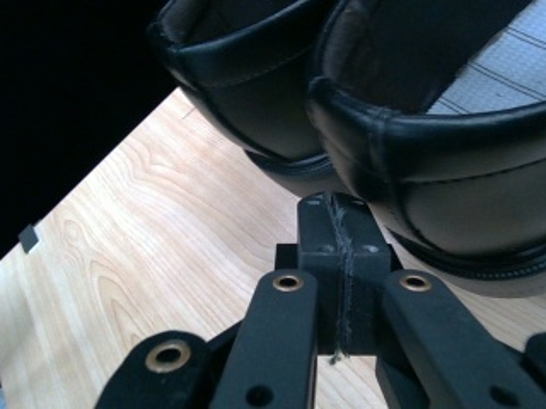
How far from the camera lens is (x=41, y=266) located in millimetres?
436

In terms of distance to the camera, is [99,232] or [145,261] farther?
[99,232]

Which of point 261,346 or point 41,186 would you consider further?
point 41,186

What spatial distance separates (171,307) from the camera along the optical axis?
0.32m

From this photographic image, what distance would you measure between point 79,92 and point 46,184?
27.4 centimetres

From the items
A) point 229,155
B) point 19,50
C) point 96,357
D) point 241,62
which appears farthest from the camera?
point 19,50

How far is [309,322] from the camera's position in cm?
6.0

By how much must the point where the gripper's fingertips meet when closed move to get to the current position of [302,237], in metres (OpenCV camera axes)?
(-0.010, 0.001, -0.025)

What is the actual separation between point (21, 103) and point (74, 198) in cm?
61.6

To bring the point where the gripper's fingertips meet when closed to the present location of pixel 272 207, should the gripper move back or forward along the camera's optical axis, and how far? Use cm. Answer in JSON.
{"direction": "forward", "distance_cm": 21.3}

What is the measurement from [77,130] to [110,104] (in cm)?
10.9

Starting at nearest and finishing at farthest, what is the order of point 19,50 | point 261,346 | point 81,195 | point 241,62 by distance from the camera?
point 261,346 → point 241,62 → point 81,195 → point 19,50

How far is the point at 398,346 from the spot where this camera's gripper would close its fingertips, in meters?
0.05

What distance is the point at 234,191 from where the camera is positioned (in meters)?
0.36

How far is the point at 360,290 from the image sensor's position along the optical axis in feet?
0.26

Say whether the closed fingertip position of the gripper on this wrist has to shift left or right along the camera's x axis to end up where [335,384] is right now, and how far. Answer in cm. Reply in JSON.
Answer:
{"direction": "right", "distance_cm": 2.1}

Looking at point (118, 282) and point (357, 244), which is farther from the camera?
point (118, 282)

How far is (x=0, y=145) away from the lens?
37.56 inches

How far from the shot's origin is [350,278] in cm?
7.8

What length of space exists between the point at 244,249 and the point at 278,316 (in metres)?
0.25

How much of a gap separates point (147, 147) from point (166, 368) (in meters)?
0.45

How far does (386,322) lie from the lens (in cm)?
7.2

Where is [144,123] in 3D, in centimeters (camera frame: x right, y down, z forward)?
(-17.1, -10.8, 50.8)

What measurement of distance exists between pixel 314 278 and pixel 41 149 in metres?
1.12

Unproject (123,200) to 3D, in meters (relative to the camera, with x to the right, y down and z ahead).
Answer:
(-0.169, -0.005, 0.434)

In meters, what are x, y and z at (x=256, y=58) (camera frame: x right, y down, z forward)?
(-0.005, -0.045, 0.116)

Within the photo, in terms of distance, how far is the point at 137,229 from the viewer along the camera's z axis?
0.39 m
